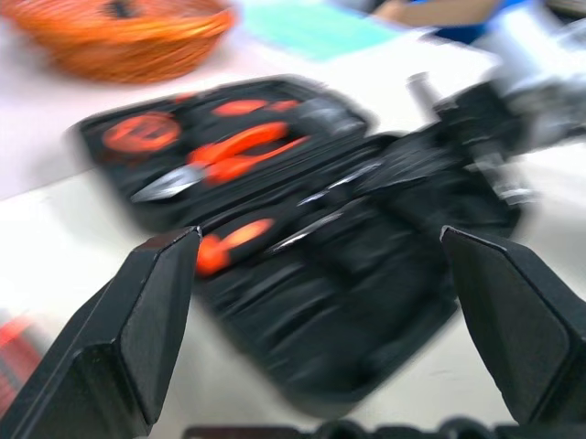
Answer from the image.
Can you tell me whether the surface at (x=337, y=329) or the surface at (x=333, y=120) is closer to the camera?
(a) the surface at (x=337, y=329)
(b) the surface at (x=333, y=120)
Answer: a
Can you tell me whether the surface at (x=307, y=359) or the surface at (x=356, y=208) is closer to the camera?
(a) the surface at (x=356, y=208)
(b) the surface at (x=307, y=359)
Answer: b
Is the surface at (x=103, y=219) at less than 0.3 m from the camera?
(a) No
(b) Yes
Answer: b
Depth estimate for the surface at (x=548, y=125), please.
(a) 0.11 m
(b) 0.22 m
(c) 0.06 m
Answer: b
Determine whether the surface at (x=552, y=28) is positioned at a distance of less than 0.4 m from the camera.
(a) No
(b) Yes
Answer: b
